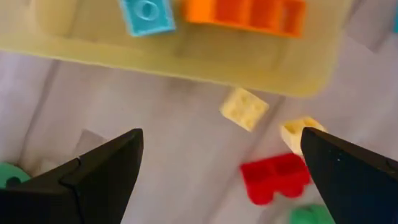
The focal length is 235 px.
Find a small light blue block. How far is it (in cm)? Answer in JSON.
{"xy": [145, 9], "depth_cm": 17.7}
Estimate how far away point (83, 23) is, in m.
0.21
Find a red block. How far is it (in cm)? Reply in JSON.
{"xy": [275, 178], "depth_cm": 22.4}
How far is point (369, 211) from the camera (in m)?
0.07
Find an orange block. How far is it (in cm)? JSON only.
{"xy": [244, 6], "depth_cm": 17.1}
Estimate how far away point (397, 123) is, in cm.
24.9
